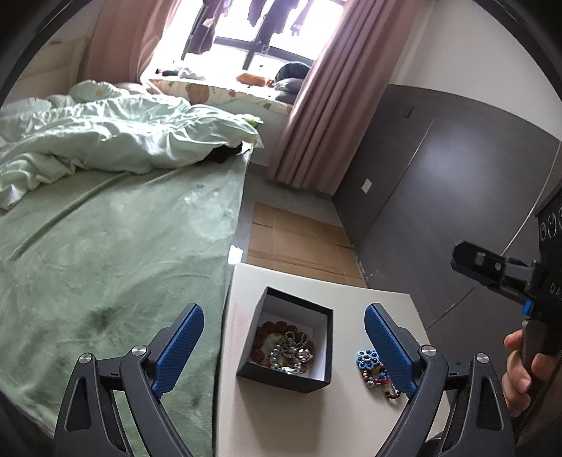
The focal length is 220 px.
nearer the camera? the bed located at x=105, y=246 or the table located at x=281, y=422 table
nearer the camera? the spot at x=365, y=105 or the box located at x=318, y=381 box located at x=318, y=381
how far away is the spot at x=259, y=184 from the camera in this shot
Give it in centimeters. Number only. 160.1
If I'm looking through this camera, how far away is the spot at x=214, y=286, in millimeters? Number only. 322
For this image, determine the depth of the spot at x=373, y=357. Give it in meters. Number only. 0.290
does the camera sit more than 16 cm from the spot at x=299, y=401 Yes.
